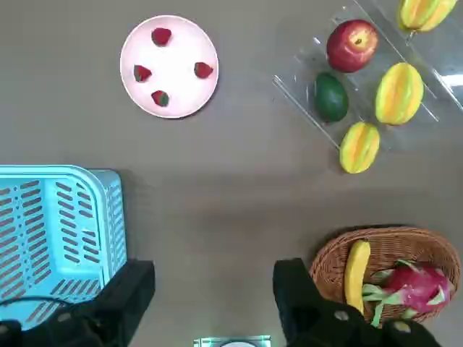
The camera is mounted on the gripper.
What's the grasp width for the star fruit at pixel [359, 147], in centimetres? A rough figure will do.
I'd say 7cm.

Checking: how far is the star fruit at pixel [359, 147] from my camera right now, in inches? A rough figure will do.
Its depth is about 21in.

